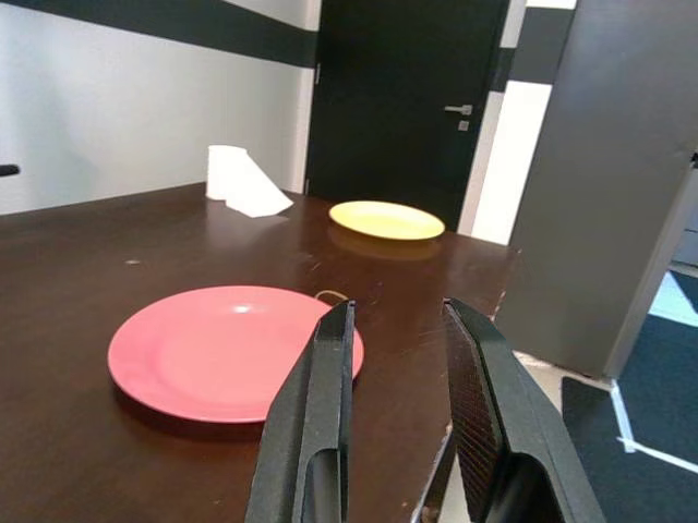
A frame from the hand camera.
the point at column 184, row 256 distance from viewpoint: 56.2 centimeters.
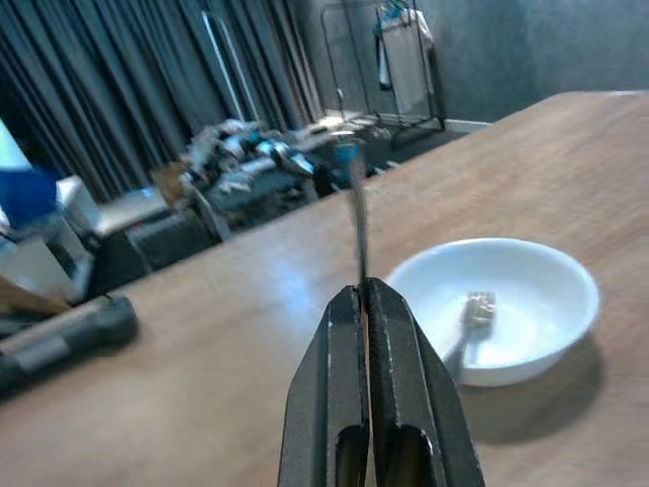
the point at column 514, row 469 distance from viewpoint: 23.4 centimeters.
